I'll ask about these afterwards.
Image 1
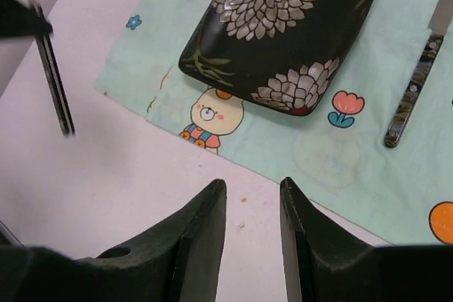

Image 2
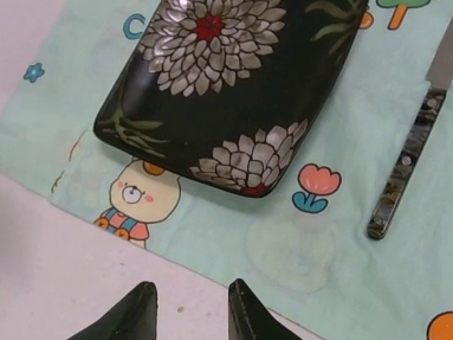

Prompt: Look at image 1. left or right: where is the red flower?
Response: right

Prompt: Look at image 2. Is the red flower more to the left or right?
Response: right

